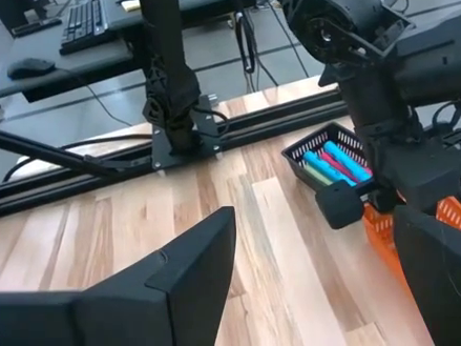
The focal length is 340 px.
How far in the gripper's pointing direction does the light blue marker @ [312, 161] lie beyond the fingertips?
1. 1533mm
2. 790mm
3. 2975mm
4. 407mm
4

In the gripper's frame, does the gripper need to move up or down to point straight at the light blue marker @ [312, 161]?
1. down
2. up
1

